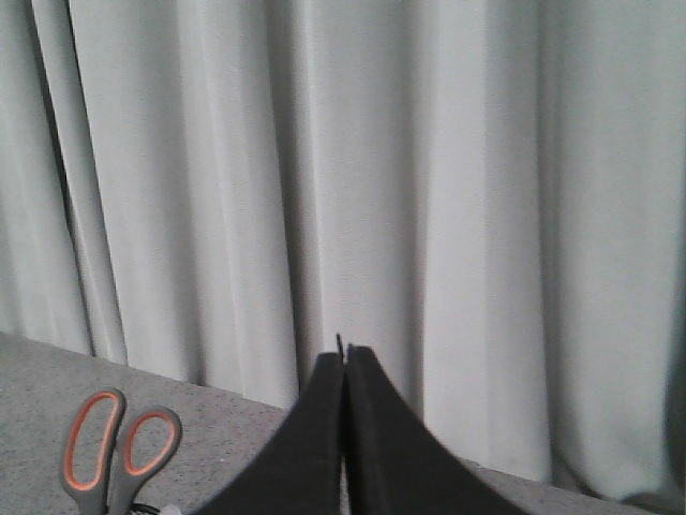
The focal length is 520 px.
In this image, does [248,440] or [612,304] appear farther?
[248,440]

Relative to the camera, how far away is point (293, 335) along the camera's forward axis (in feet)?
2.05

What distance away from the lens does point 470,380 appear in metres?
0.52

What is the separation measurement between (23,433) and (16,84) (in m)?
0.42

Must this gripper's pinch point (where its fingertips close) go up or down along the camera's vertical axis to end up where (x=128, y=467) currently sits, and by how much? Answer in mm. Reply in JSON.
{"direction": "down", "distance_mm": 123}

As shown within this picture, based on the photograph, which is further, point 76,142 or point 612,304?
point 76,142

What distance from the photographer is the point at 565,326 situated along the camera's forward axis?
1.673 feet

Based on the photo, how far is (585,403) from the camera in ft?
1.72

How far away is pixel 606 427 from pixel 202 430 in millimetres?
424

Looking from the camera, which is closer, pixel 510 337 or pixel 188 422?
pixel 510 337

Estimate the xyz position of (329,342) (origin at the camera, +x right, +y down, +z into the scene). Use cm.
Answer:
(-1.9, 10.7, 58.4)

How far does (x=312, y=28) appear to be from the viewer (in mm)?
472

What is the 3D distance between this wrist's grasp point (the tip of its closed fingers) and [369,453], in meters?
0.04

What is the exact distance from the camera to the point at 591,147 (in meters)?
0.45

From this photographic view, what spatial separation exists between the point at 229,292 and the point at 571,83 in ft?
1.49

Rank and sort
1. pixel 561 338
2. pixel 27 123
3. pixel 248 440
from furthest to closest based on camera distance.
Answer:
pixel 27 123 > pixel 248 440 > pixel 561 338

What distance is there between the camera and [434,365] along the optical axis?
0.55m

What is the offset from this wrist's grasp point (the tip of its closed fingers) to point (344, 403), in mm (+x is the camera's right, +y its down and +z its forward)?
(-1, -5, -28)

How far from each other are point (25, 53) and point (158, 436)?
0.49 metres

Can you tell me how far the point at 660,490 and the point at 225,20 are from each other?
613 millimetres

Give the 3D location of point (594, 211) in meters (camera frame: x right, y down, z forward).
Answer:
(0.220, -0.031, 0.470)

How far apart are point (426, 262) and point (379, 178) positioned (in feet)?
0.32

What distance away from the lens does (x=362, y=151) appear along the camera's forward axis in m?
0.51

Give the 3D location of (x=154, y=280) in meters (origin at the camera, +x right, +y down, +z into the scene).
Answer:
(-0.245, 0.043, 0.672)

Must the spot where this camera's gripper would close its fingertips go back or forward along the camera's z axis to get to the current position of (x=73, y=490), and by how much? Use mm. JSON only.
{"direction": "forward", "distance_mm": 237}

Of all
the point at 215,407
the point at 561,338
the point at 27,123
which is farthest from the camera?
the point at 27,123

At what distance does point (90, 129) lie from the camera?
638 mm
